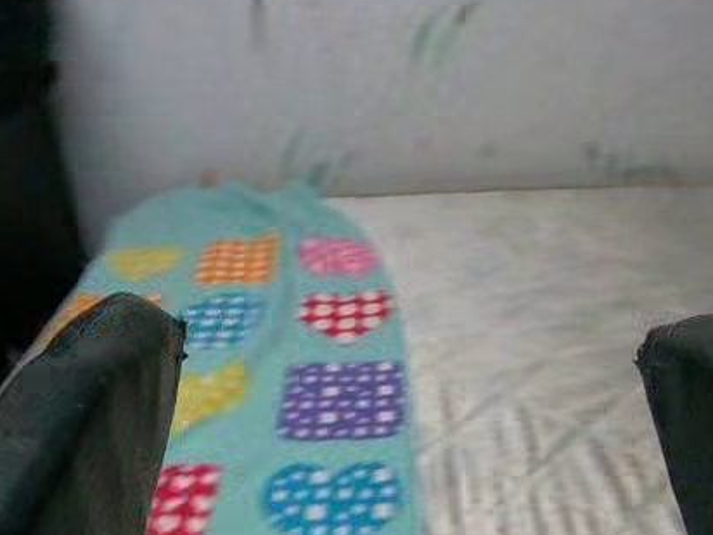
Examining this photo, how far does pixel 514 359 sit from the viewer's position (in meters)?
0.80

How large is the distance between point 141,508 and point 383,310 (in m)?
0.82

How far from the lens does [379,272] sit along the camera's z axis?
3.261 ft

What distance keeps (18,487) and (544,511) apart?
60.2 cm

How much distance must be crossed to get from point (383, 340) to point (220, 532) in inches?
12.85

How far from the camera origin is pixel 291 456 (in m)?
0.67

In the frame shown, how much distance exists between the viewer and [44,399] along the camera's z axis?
69 millimetres

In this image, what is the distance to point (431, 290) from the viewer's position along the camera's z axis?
3.128 ft

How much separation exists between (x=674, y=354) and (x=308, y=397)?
0.68 m

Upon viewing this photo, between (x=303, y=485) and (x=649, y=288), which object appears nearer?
(x=303, y=485)

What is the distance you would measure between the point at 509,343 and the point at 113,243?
62.7 centimetres

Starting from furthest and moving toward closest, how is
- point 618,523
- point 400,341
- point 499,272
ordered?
point 499,272
point 400,341
point 618,523

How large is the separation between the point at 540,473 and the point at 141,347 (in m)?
0.62

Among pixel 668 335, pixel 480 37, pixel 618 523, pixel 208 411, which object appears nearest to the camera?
pixel 668 335

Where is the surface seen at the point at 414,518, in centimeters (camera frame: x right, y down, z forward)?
(5.0, 21.5, 59.5)

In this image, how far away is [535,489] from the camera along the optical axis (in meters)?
0.62

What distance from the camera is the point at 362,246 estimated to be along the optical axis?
1.06 meters

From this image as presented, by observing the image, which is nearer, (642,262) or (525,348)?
(525,348)

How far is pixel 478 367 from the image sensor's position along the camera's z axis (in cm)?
79.0

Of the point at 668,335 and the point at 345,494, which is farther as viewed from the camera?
the point at 345,494

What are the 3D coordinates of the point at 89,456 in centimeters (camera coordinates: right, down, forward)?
(-2.6, 1.8, 6.8)

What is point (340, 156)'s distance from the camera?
4.184 ft

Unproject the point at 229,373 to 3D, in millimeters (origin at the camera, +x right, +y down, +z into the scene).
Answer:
(-144, 120, 795)
